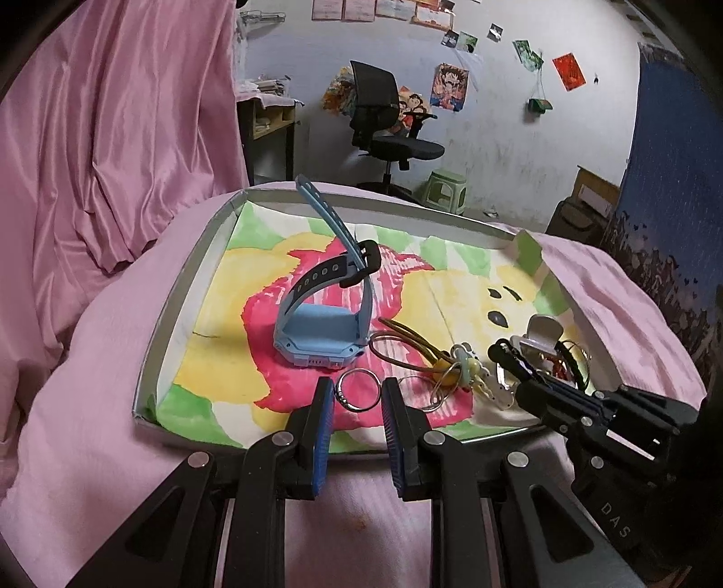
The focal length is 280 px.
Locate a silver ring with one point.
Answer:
(357,395)

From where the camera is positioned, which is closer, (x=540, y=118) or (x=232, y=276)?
(x=232, y=276)

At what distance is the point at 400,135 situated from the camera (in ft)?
5.116

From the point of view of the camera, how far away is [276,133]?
1.525 meters

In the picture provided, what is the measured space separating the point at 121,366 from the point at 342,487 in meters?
0.148

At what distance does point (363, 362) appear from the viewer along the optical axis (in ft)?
0.550

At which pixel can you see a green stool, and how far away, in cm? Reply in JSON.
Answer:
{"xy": [445, 190], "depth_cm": 167.5}

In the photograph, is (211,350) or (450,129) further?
(450,129)

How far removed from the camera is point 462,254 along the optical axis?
0.298 meters

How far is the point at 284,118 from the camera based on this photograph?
1.281 metres

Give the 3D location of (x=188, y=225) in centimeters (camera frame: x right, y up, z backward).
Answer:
(-20.4, 10.8, -28.0)

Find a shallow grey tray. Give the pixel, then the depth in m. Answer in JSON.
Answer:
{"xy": [181, 290], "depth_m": 0.147}

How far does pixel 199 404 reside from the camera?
0.370 ft

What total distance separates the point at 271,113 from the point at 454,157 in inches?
53.98

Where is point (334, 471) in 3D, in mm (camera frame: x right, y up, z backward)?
(-11, -73, -115)

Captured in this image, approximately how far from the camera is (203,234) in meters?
0.182

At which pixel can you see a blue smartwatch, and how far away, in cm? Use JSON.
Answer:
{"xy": [323, 326], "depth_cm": 15.8}

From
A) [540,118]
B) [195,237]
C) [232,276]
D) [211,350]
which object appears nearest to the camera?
[211,350]

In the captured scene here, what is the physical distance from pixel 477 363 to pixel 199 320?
179 mm

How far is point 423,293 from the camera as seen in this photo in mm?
228

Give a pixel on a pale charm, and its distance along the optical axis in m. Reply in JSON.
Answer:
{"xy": [457, 367], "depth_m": 0.156}

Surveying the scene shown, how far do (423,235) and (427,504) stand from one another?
0.274 meters
